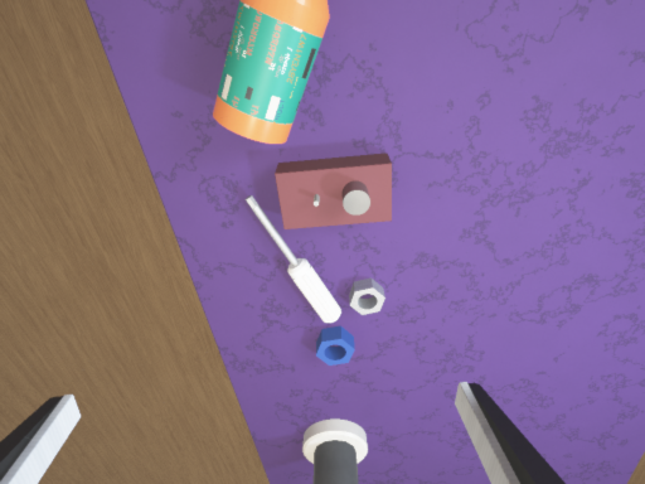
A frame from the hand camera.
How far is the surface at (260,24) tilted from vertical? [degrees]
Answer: 71°
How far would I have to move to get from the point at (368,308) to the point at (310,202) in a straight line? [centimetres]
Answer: 13.9 cm
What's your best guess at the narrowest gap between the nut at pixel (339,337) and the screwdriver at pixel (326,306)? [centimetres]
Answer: 2.3 cm
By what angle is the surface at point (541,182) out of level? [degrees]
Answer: 0°
